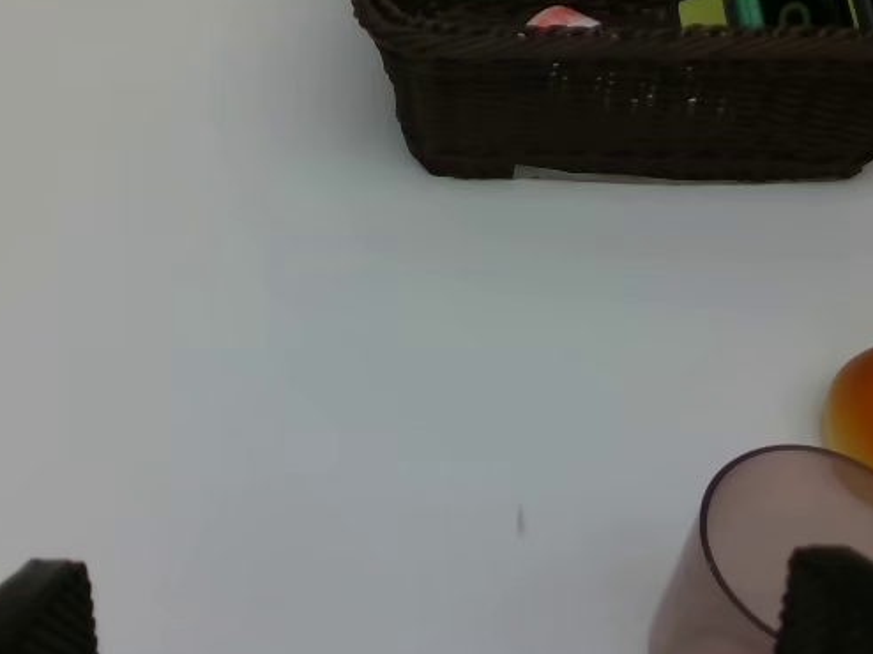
Operator: If someone wants the gripper to back off from the translucent cup, which way, right or left, should they move it in the camera's view?
[1] right [2] left
Robot: 2
Operator: Suppose the image is mirrored across its horizontal midline. Is the translucent cup then right or left of centre?
[1] right [2] left
Robot: 1
Operator: Starting at the middle of the photo, does the path to the dark basket seen at (635, 98) head away from or towards the left border?
[1] towards [2] away from
Robot: 2
